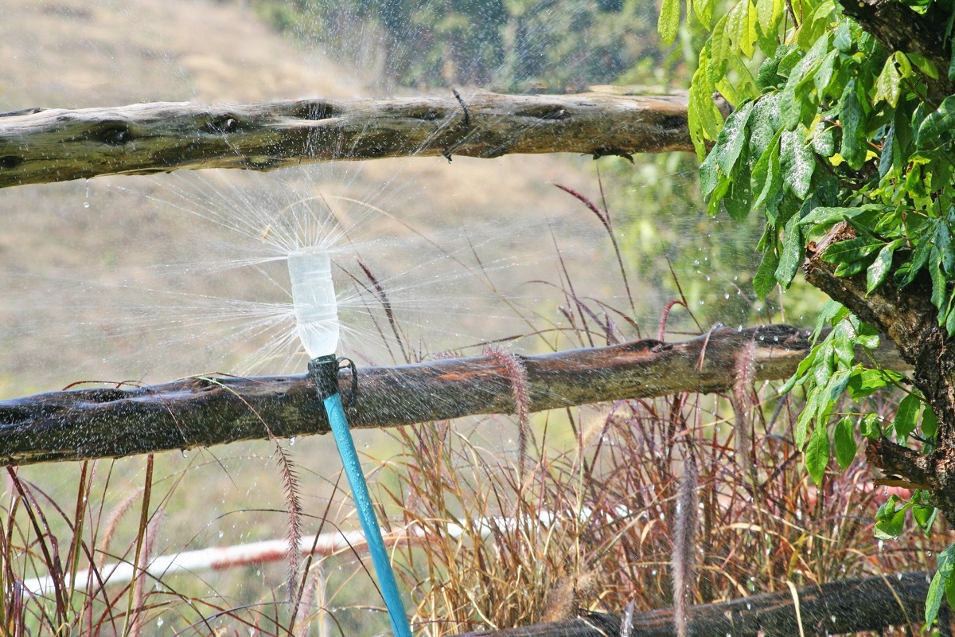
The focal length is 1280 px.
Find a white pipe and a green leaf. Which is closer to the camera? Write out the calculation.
White pipe: pixel (281, 550), depth ≈ 265.8 cm
Green leaf: pixel (851, 128), depth ≈ 156.6 cm
Comparison: 156.6 < 265.8
Closer to the camera: green leaf
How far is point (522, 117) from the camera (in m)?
2.56
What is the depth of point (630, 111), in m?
2.68
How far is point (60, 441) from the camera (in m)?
2.04
